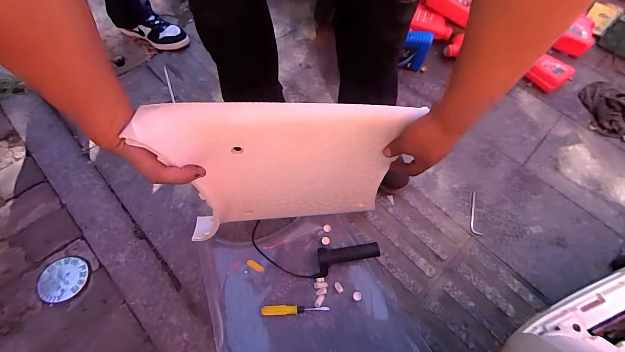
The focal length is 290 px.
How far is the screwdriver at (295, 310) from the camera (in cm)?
65.1
